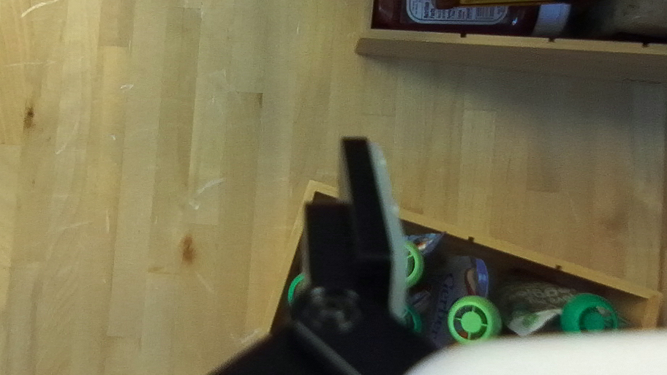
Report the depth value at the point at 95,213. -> 628 mm.
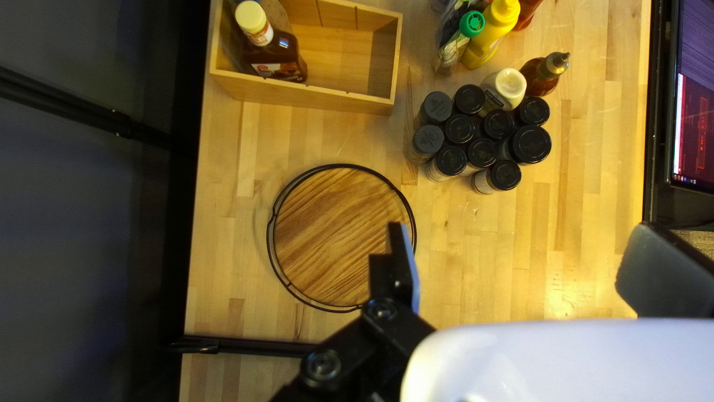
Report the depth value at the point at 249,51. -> 538 mm.
